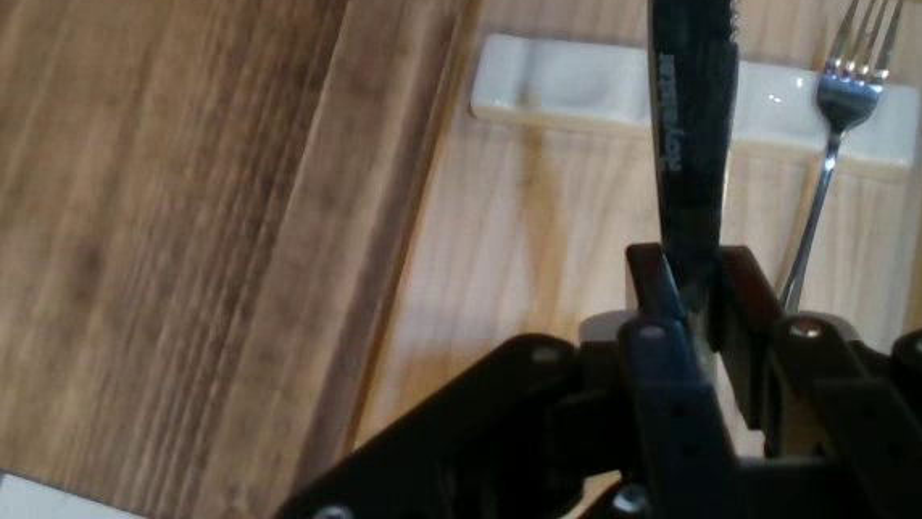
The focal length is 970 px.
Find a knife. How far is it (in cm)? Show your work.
Pixel: (693, 50)
Edge pixels: (650, 29), (734, 29)
Size in pixels = 734 - 650 = 84 px
Real size ~ 1.3 cm
Depth = focal length * real size / size in pixels = 970 * 1.3 / 84 = 15.0 cm
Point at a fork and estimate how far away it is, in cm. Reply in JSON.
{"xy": [850, 84], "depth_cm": 45.6}
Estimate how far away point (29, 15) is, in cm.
43.8
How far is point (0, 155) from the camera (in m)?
0.421
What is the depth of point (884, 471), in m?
0.097
